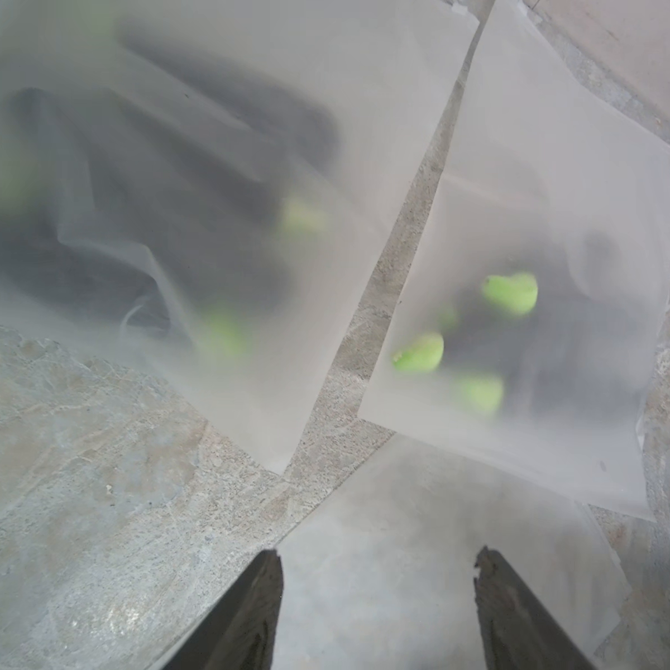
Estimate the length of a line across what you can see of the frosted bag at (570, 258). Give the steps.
Physical size ≈ 32.1 cm
Edges: (503, 468), (618, 112)
Apparent size = sqrt((618 - 503)^2 + (468 - 112)^2) = 374 px
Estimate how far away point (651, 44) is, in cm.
36.2
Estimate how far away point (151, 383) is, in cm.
21.4
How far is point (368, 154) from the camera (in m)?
0.257
